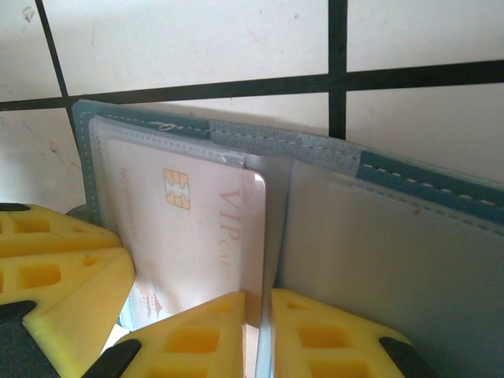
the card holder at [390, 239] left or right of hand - Right.
